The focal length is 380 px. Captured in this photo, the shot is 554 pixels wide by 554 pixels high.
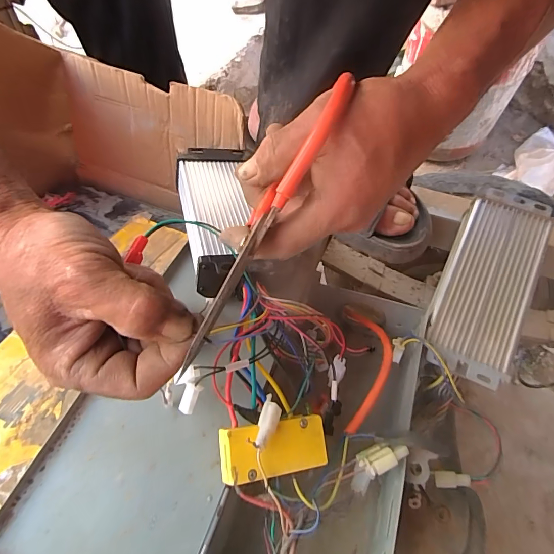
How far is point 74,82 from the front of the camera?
46.1 centimetres

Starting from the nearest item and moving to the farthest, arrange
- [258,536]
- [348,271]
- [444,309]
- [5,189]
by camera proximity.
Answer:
[5,189]
[258,536]
[444,309]
[348,271]

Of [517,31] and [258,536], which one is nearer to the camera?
[517,31]

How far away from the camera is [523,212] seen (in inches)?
15.94

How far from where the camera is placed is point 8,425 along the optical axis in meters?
0.283

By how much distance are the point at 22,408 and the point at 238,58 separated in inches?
39.65

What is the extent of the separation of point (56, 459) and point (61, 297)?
0.161 m

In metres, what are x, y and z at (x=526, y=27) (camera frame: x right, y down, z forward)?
(0.137, -0.137, 0.211)

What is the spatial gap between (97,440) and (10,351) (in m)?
0.122

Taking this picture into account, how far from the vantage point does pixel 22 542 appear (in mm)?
243

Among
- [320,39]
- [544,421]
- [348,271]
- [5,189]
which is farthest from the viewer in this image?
[544,421]

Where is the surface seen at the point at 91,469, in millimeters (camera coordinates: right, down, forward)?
(-131, 136, 271)

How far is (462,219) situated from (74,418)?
442 millimetres

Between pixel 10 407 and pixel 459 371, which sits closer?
pixel 10 407

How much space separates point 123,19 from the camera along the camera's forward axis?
51.2cm

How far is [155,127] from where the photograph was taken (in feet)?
1.464

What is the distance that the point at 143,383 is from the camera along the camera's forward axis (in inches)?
7.78

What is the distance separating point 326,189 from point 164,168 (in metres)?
0.326

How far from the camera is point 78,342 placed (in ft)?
0.624

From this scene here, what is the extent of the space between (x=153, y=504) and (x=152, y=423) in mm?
54

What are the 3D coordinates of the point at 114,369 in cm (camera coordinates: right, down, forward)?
(-8.2, 4.7, 19.5)

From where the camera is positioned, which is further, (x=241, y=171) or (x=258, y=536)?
(x=258, y=536)

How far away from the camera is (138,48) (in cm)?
54.9
